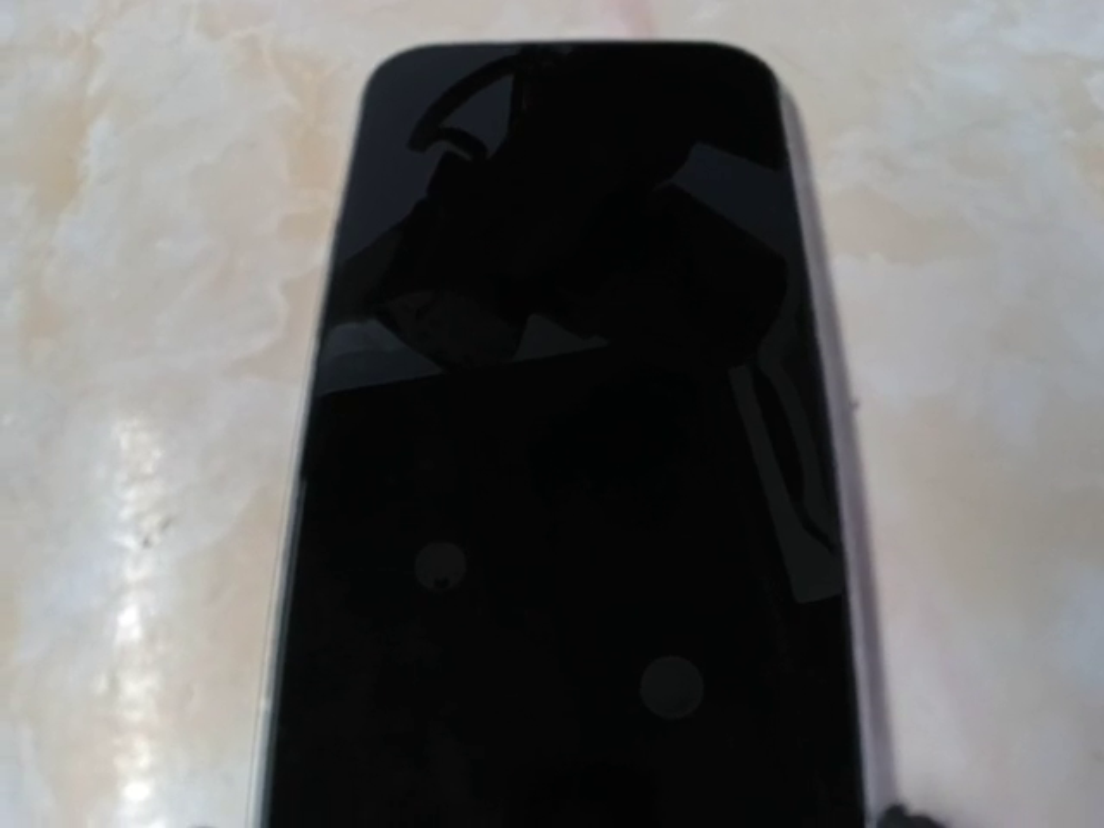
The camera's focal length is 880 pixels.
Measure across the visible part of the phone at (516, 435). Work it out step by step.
True size: about 7.7 cm
Edge pixels: (304, 435), (849, 435)
Apparent size = 849 - 304 = 545 px
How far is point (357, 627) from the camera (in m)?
0.11
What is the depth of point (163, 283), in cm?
13.9
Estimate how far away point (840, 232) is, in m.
0.13
